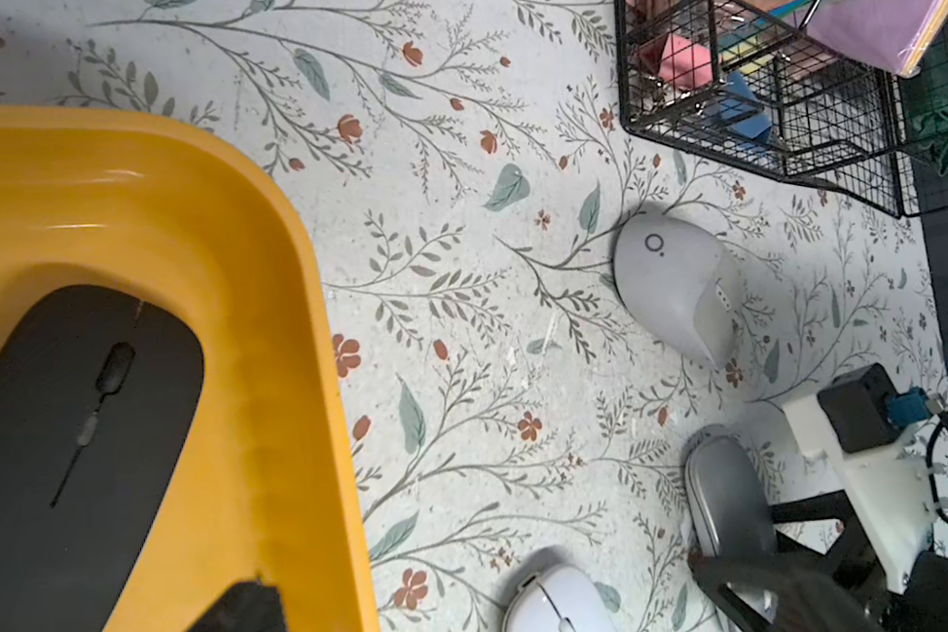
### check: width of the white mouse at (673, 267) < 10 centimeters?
yep

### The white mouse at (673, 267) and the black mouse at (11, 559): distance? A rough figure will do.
Looks like 30 centimeters.

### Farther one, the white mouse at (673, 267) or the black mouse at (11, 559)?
Farther: the white mouse

